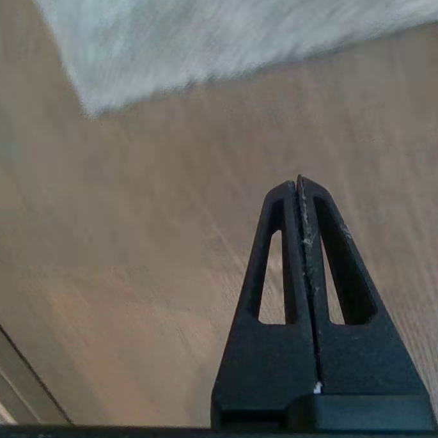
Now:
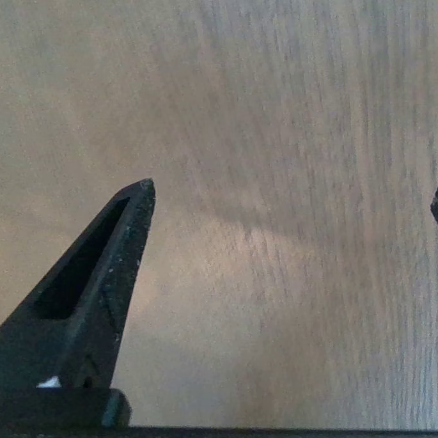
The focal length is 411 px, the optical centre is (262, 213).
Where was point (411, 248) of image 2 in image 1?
[415, 293]
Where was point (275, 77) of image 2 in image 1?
[278, 173]
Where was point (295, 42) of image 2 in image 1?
[288, 147]
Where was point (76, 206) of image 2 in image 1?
[139, 277]
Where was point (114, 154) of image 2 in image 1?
[163, 237]
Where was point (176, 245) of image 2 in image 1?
[224, 303]
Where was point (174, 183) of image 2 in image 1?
[214, 256]
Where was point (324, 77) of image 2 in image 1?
[316, 170]
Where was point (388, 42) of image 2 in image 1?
[360, 142]
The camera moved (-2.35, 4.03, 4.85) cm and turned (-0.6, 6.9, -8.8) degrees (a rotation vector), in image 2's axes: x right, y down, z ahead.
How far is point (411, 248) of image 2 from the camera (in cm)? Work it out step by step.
In image 1: (415, 293)
Lens distortion: small
Without the rotation = (415, 293) rotated by (0.6, -6.9, 8.8) degrees = (348, 304)
Parallax in x = 348 − 411 = -63 px
Pixels from centre = 348 − 262 = 86 px
Depth = (focal length × move right − pixels from centre × move ahead) ÷ parallax = (411 × (-2.35) − 86 × 4.85) ÷ (-63) = (-965.85 − 417.1) ÷ (-63) = -1382.95 ÷ (-63) = 22.0 cm
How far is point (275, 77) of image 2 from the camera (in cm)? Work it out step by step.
In image 1: (278, 173)
Lens distortion: small
Without the rotation = (278, 173) rotated by (0.6, -6.9, 8.8) degrees = (235, 168)
Parallax in y = 168 − 77 = 91 px
Pixels from centre = 168 − 213 = -45 px
Depth = (focal length × move down − pixels from centre × move ahead) ÷ parallax = (411 × 4.03 − (-45) × 4.85) ÷ 91 = (1656.33 − (-218.25)) ÷ 91 = 1874.58 ÷ 91 = 20.6 cm
